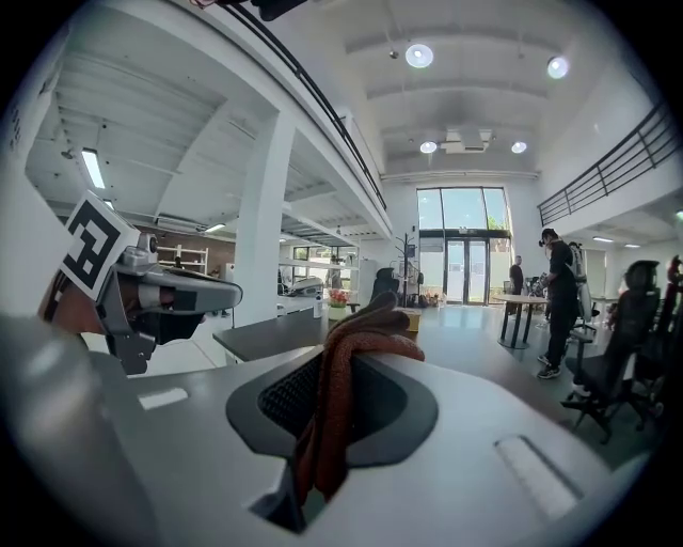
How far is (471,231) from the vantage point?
453.4cm

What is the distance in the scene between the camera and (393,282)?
6.255ft

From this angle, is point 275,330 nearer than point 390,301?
No

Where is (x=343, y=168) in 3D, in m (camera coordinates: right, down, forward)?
(0.044, -1.408, 2.052)

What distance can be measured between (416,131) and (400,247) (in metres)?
3.787

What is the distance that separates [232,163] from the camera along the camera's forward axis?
6.240ft

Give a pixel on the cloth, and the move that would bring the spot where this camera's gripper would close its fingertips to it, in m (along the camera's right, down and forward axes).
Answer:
(358, 331), offset (0.018, -0.014, -0.011)

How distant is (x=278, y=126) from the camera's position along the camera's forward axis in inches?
38.14

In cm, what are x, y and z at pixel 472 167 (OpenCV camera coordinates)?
(432.0, -330.4, 384.6)

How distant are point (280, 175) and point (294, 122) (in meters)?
0.606

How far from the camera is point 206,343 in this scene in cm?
209.9

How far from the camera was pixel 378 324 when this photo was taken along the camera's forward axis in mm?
100

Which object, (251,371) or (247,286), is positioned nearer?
(251,371)

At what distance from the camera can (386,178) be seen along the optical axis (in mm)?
5445

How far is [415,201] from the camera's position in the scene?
17.083 ft

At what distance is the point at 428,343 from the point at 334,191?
2595 mm

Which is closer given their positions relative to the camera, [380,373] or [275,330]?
[380,373]

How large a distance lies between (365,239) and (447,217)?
3082mm
